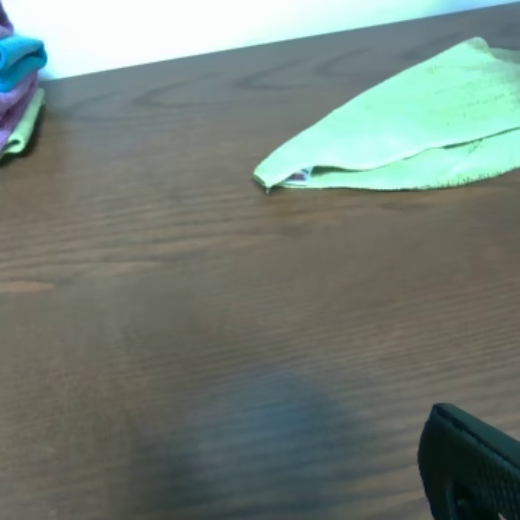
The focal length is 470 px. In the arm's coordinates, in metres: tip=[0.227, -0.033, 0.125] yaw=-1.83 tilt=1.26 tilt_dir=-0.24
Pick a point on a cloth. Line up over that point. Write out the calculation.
Cloth: at (473, 114)
Where the gripper would land: below the picture
Error right in the picture ≈ 0.225 m
Error up in the picture ≈ 0.329 m
Picture right, in the arm's axes = (cos(yaw), sin(yaw)) = (cos(-1.83), sin(-1.83)) = (-0.256, -0.967)
Picture up, in the arm's axes = (-sin(yaw), cos(yaw)) = (0.967, -0.256)
Move = error right × picture right + error up × picture up = 0.225 × (-0.256, -0.967) + 0.329 × (0.967, -0.256) = (0.261, -0.302) m
New position = tip + move = (0.227, -0.033) + (0.261, -0.302) = (0.488, -0.335) m
Distance to move = √(0.261² + (-0.302)²) = 0.399 m
Lined up before moving (within 0.02 m)? 0.399 ≥ 0.02, so no
